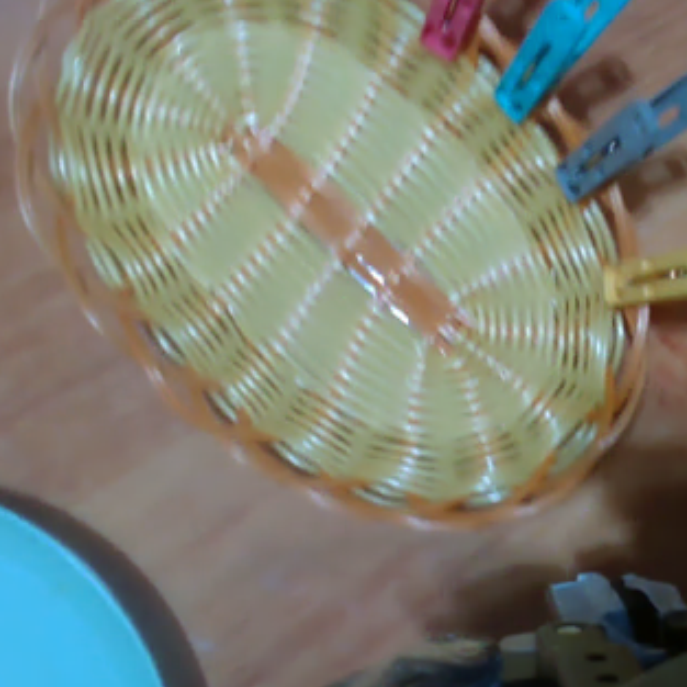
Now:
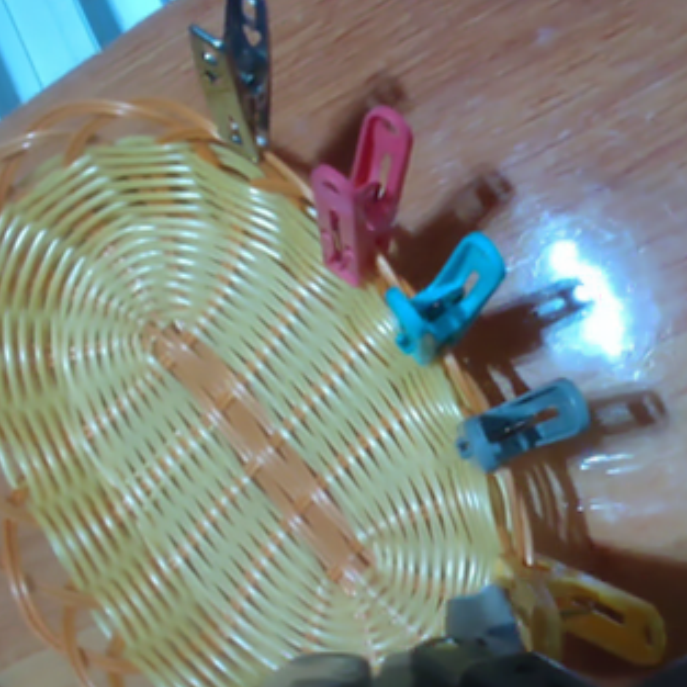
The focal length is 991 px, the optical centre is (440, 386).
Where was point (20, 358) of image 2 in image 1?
[105, 166]
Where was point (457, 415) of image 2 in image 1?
[552, 163]
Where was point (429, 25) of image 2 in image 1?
out of view
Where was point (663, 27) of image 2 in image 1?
out of view
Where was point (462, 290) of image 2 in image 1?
[571, 34]
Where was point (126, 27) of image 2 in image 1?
out of view
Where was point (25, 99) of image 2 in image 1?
out of view
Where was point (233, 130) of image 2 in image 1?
out of view
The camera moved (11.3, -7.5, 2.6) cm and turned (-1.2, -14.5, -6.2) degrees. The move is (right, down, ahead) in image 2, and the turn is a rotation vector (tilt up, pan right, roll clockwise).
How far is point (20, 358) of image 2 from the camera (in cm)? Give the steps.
In image 1: (105, 166)
Lens distortion: small
Without the rotation = (105, 166) rotated by (1.2, 14.5, 6.2) degrees = (391, 135)
Disparity in x = 391 - 20 = 371 px
Pixels from centre = 391 - 440 = -49 px
Depth = (focal length * move right - pixels from centre * move ahead) / disparity = (991 * 11.3 - (-49) * 2.6) / 371 = (11198.3 - (-127.4)) / 371 = 11325.7 / 371 = 30.5 cm
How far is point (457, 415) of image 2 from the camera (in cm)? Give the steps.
In image 1: (552, 163)
Lens distortion: small
Without the rotation = (552, 163) rotated by (1.2, 14.5, 6.2) degrees = (847, 154)
Disparity in x = 847 - 457 = 390 px
Pixels from centre = 847 - 440 = 407 px
Depth = (focal length * move right - pixels from centre * move ahead) / disparity = (991 * 11.3 - 407 * 2.6) / 390 = (11198.3 - 1058.2) / 390 = 10140.1 / 390 = 26.0 cm
